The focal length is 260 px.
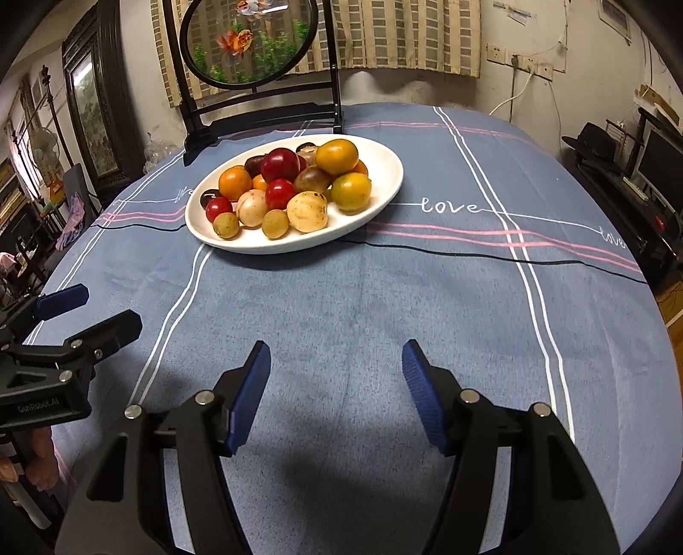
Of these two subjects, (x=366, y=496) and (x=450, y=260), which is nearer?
(x=366, y=496)

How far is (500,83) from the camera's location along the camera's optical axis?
714 mm

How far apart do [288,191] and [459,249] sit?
16.6 centimetres

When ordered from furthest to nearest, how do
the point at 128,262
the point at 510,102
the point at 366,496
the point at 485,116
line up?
the point at 510,102, the point at 485,116, the point at 128,262, the point at 366,496

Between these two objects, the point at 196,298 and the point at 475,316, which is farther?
the point at 196,298

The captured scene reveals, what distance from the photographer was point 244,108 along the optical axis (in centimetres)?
102.0

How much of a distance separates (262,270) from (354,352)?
4.43 inches

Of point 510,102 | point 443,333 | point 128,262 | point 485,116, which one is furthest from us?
point 510,102

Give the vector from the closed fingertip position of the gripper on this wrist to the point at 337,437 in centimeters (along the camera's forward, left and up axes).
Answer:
(0.0, 0.2, -5.4)

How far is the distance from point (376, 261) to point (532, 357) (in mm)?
146

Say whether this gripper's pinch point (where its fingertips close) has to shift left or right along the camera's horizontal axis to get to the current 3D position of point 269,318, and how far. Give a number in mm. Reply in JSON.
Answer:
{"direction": "left", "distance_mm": 53}

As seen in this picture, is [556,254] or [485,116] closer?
[556,254]

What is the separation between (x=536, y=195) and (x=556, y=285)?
0.509 ft

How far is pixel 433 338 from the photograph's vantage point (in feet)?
0.543

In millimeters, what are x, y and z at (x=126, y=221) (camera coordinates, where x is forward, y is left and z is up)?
(325, 354, 95)

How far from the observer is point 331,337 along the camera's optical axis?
0.577 feet

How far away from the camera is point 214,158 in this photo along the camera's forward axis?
436 millimetres

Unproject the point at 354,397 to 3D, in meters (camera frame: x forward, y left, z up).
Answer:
(0.146, -0.010, -0.071)

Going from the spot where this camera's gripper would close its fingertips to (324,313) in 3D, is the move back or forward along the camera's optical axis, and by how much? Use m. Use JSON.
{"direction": "forward", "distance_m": 0.061}

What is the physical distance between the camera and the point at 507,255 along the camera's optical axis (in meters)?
0.201

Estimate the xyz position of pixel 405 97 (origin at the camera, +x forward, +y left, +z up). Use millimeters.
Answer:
(896, -286, 770)

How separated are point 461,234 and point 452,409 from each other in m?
0.193

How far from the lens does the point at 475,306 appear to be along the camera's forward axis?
176 millimetres

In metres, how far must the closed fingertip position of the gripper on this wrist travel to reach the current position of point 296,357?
0.051

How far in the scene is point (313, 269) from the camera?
220 millimetres

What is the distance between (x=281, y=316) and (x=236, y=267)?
2.95 inches

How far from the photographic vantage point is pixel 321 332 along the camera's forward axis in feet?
0.588
